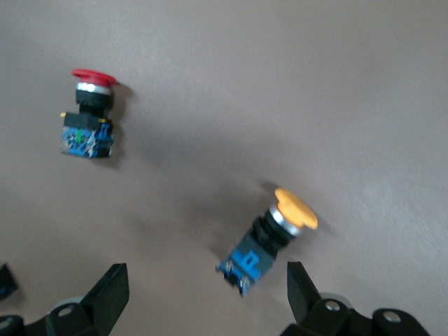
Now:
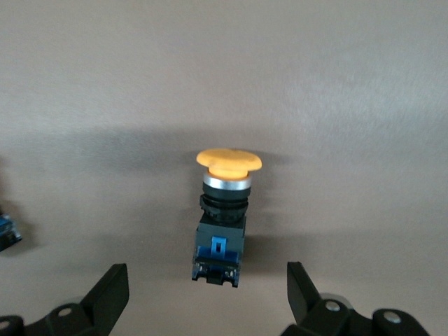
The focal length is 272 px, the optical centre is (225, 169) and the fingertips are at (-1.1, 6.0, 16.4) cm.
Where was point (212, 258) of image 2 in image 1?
[240, 265]
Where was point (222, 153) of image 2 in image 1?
[294, 199]
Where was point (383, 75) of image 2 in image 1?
[441, 222]
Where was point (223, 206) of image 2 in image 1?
[272, 235]
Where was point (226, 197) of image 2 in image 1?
[278, 230]
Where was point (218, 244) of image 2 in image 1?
[250, 258]
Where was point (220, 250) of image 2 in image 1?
[249, 264]
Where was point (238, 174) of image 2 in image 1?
[296, 222]
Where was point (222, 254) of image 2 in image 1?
[248, 267]
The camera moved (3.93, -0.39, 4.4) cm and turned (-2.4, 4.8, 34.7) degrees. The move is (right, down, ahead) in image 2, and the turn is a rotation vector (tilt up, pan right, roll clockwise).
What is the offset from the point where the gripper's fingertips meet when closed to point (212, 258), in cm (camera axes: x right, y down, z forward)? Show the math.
Match in image 1: (240, 265)
Lens distortion: small
Corrected for the turn = (240, 265) rotated by (2.4, -4.8, -34.7) degrees = (266, 234)
Disparity in x = 266 - 212 = 54 px
Pixels from centre = 266 - 225 = 41 px
Depth = (focal length * move right - pixels from centre * move ahead) / disparity = (272 * 3.93 - 41 * 4.4) / 54 = (1068.96 - 180.4) / 54 = 888.56 / 54 = 16.5 cm
Right of the camera = (x - centre x) * depth / focal length = (212 - 225) * 16.5 / 272 = -0.8 cm
Down from the camera = (y - centre y) * depth / focal length = (258 - 169) * 16.5 / 272 = 5.4 cm
From the fingertips = (right, down, depth) - fingertips = (-0.8, 5.4, 16.5) - (-1.1, 6.0, 16.4) = (0.3, -0.6, 0.1) cm
Between the fingers? yes
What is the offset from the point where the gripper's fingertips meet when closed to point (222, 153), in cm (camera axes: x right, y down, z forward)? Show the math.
Match in image 1: (294, 199)
Lens distortion: small
Corrected for the turn = (294, 199) rotated by (2.4, -4.8, -34.7) degrees = (273, 151)
Disparity in x = 273 - 222 = 51 px
Pixels from centre = 273 - 225 = 48 px
Depth = (focal length * move right - pixels from centre * move ahead) / disparity = (272 * 3.93 - 48 * 4.4) / 51 = (1068.96 - 211.2) / 51 = 857.76 / 51 = 16.8 cm
Right of the camera = (x - centre x) * depth / focal length = (222 - 225) * 16.8 / 272 = -0.2 cm
Down from the camera = (y - centre y) * depth / focal length = (153 - 169) * 16.8 / 272 = -1.0 cm
From the fingertips = (right, down, depth) - fingertips = (-0.2, -1.0, 16.8) - (-1.1, 6.0, 16.4) = (0.9, -7.0, 0.4) cm
Between the fingers? no
